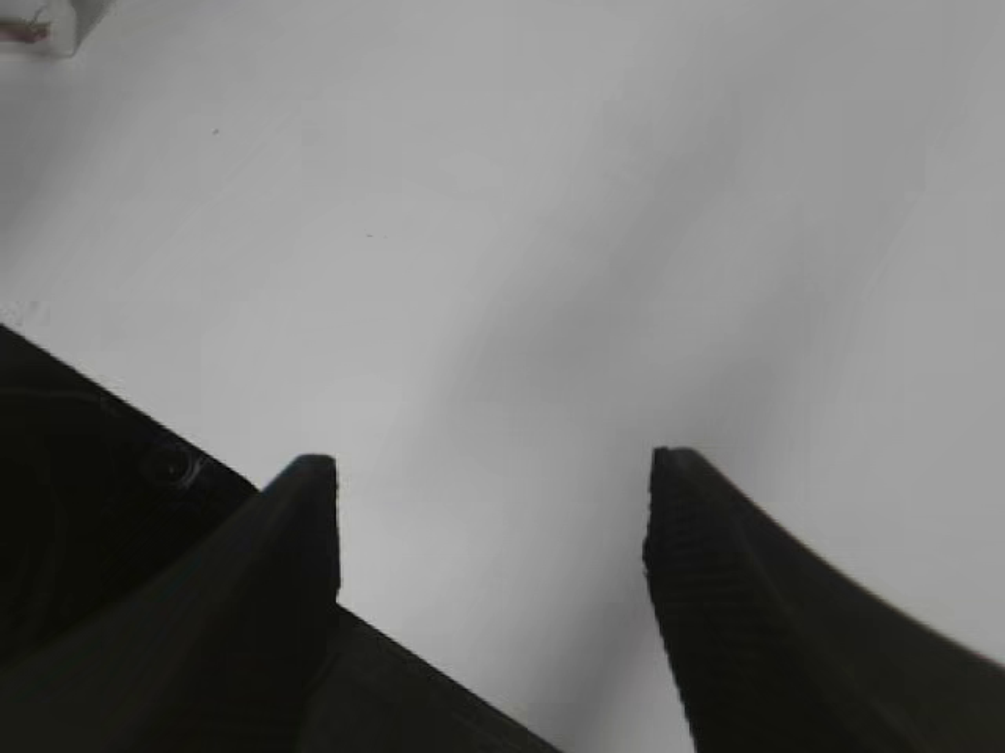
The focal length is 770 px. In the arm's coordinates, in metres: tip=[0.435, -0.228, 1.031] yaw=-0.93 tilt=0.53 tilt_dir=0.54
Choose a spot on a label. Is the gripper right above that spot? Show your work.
Label: at (32, 24)
Where the gripper would land: (458, 452)
Gap right in the image ~ -0.208 m
Gap up in the image ~ 0.214 m
Image right, in the arm's axes = (cos(yaw), sin(yaw)) = (cos(-0.93), sin(-0.93)) = (0.598, -0.802)
Image up, in the arm's axes = (-sin(yaw), cos(yaw)) = (0.802, 0.598)
Move = gap right * image right + gap up * image up = -0.208 * (0.598, -0.802) + 0.214 * (0.802, 0.598) = (0.047, 0.295) m
Goal = tip + move = (0.435, -0.228) + (0.047, 0.295) = (0.482, 0.067) m
Length of the move = sqrt(0.047**2 + 0.295**2) = 0.299 m
Lined up (within 0.02 m)? 0.299 >= 0.02, so no
